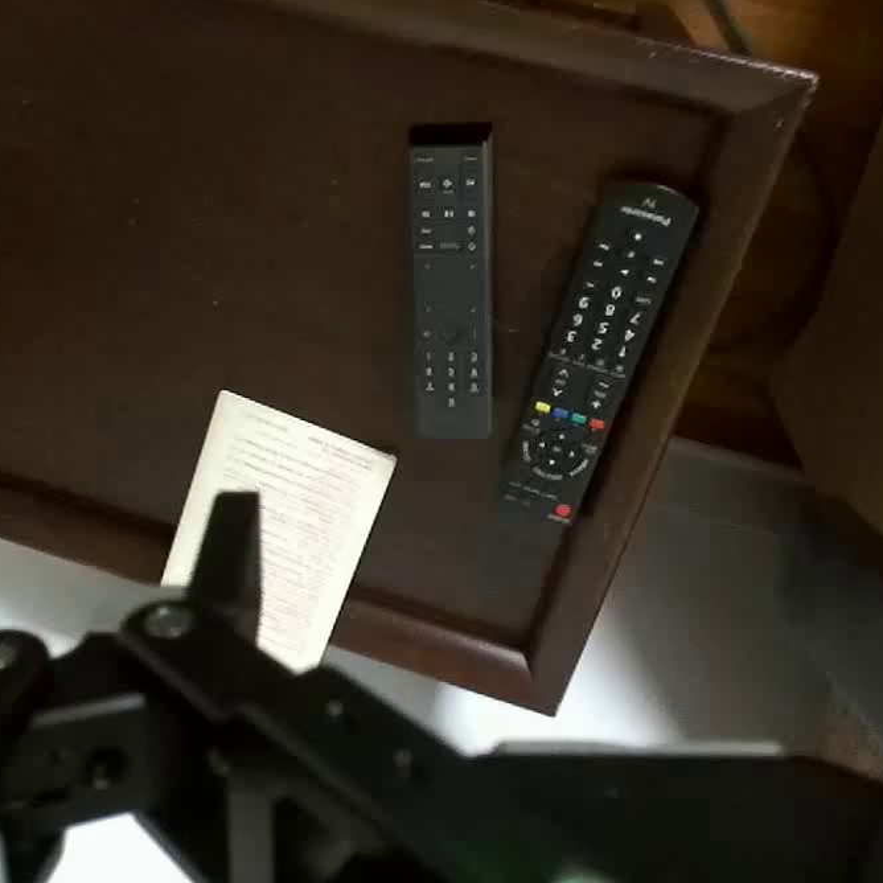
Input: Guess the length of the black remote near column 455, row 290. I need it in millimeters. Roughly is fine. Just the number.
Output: 180
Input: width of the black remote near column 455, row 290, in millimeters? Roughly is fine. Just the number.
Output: 44
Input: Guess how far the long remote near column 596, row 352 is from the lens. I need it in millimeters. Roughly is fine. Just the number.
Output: 536
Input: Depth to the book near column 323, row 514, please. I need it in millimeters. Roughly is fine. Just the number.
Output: 643
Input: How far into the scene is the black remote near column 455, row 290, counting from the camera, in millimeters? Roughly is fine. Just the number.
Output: 546
